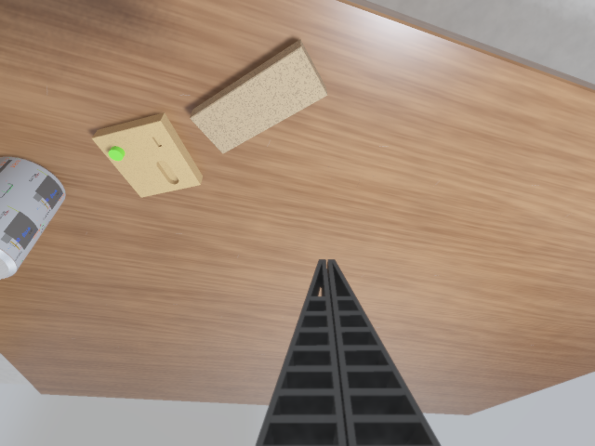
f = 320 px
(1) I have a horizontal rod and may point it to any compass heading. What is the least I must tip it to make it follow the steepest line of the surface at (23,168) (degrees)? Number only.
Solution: 90
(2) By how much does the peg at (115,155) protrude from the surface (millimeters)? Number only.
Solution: 6
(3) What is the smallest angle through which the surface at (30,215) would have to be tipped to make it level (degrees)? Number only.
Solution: 90
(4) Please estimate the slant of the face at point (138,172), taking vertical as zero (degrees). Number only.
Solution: 90
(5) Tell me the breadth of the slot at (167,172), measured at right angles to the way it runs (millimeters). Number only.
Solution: 12
